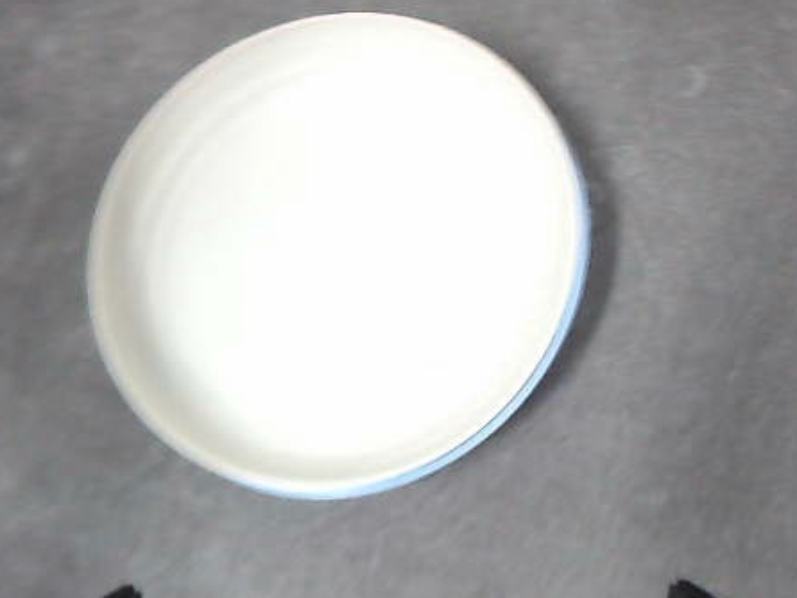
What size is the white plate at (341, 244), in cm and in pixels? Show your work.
Actual span ≈ 20.8 cm
Opposite edges: (158, 434), (516, 75)
Apparent span = √((516 − 158)² + (434 − 75)²) = 507 px
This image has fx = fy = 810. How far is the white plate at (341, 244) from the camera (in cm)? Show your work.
Distance = focal length × actual span ÷ apparent span = 810 × 20.8 ÷ 507 = 33.2 cm
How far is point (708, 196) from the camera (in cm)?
32.6
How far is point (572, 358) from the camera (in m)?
0.325
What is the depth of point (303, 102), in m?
0.371
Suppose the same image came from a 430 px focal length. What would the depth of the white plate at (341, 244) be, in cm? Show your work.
Distance = focal length × actual span ÷ apparent span = 430 × 20.8 ÷ 507 = 17.6 cm
